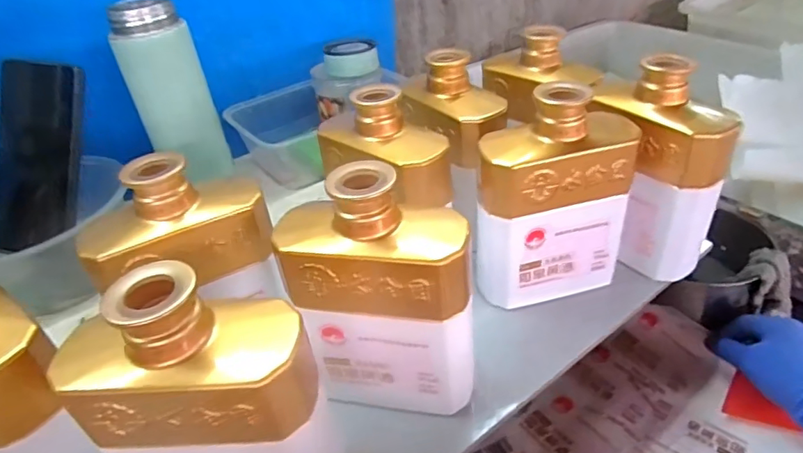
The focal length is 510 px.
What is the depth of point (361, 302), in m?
0.287
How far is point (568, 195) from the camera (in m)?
0.355
